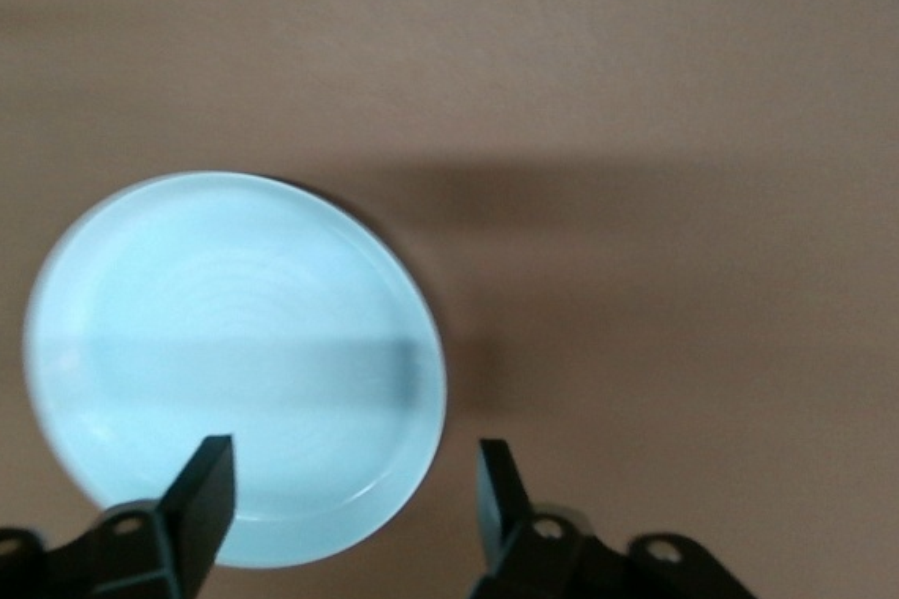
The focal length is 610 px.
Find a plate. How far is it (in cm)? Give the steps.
Pixel: (212, 303)
Edge pixels: (41, 269), (431, 459)
Size in the image = √((431 - 41)² + (459 - 269)²) = 434 px
Physical size ≈ 19.4 cm
Distance = focal length × physical size / size in the image = 610 × 19.4 / 434 = 27.3 cm
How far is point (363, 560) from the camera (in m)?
0.299
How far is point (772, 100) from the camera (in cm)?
23.3
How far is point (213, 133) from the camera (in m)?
0.260
